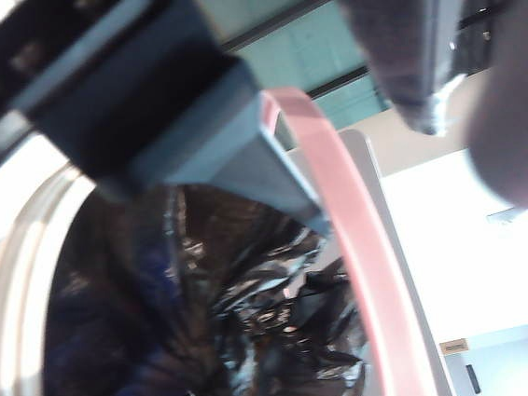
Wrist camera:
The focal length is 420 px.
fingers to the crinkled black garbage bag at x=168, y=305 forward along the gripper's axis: 50 mm
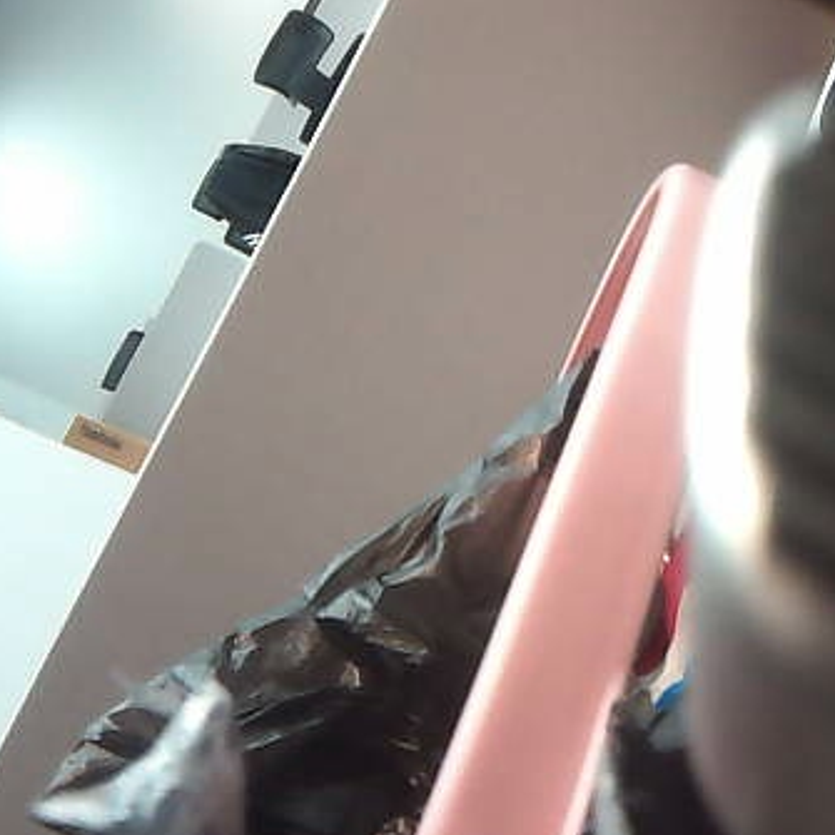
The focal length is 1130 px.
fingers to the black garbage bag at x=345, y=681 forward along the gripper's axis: 99 mm
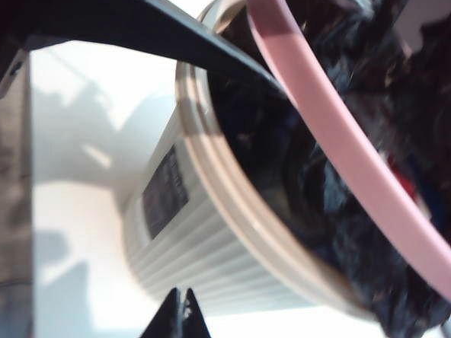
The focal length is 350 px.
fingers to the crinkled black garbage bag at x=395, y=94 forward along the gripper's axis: 147 mm
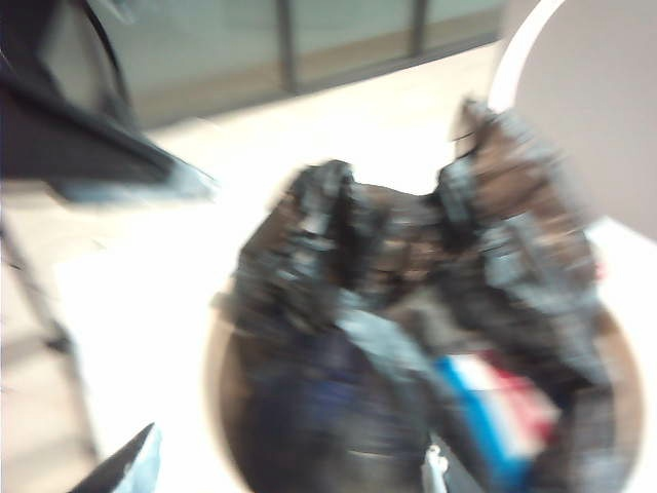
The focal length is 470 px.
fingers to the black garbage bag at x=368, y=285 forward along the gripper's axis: 124 mm
